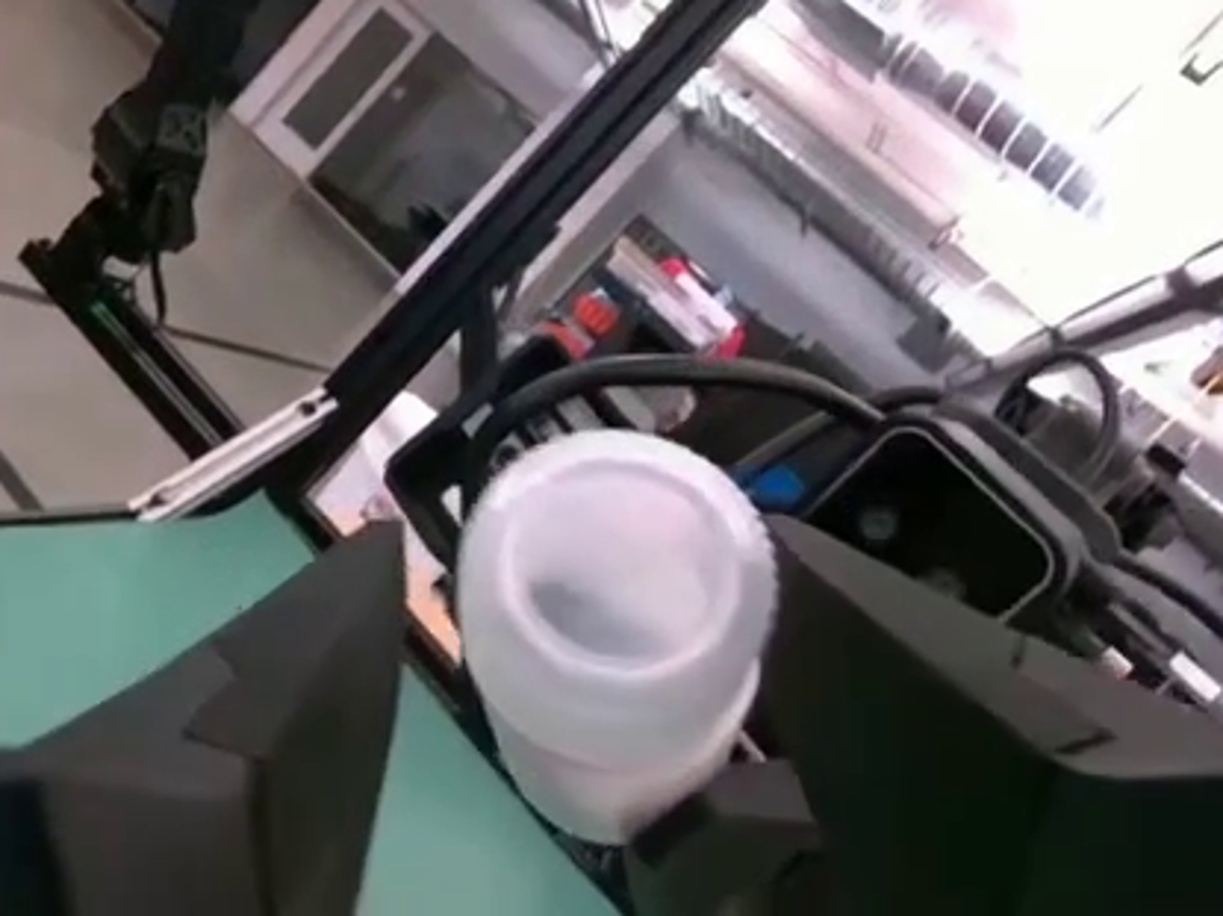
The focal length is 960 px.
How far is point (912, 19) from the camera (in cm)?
335.7
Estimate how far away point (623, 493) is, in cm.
9.5
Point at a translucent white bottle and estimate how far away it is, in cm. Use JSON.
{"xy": [617, 578], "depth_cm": 9.5}
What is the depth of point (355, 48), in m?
4.642
